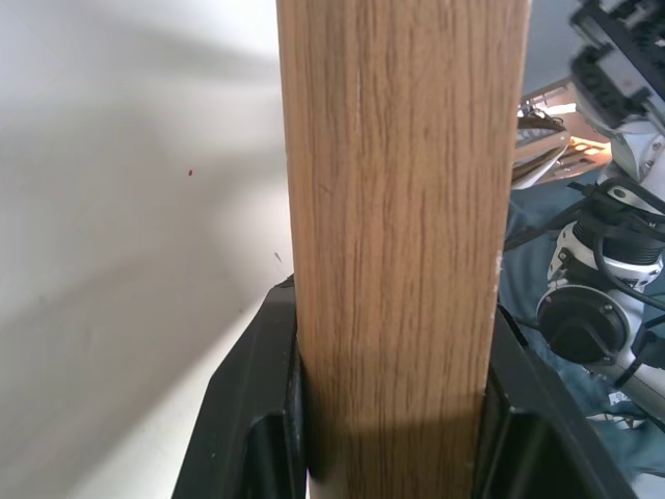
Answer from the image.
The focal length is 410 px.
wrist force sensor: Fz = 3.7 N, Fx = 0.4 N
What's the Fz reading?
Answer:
Fz reads 3.7 N.
What's farther from the viewpoint: the spot at (x=110, y=358) or the spot at (x=463, y=406)?
Answer:
the spot at (x=110, y=358)
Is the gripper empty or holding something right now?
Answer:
It looks to be holding something between its fingers.
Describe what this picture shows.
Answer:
A wrist camera view of a wood-grain piece between two black gripper fingers over a white surface, with a white and black robot arm and cables off to the right.
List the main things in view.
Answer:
wooden piece, black gripper fingers, white surface, robot arm, cables
